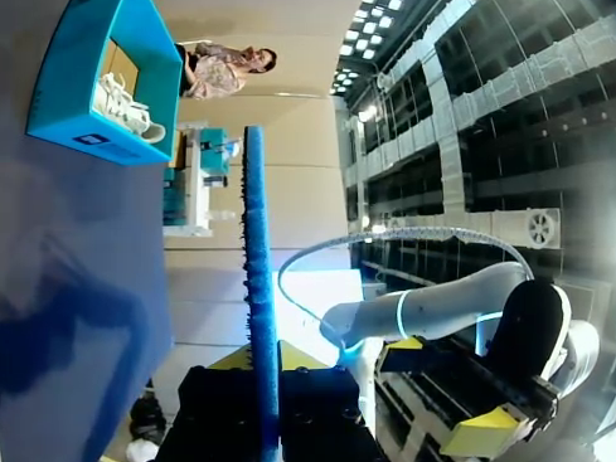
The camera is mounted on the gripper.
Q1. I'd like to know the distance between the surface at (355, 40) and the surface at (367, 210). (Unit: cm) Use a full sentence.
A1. The surface at (367, 210) lies at a distance from the surface at (355, 40) of about 456cm.

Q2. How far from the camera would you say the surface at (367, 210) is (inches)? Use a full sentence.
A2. The z-distance from the camera to the surface at (367, 210) is 288in.

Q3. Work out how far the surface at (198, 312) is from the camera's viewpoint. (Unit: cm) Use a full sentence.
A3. The estimated depth of the surface at (198, 312) from the camera is 198cm.

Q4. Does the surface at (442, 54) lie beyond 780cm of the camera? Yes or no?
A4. no

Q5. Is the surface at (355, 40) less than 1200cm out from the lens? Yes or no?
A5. yes

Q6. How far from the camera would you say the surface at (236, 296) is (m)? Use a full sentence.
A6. The distance from the camera to the surface at (236, 296) is 2.08m.

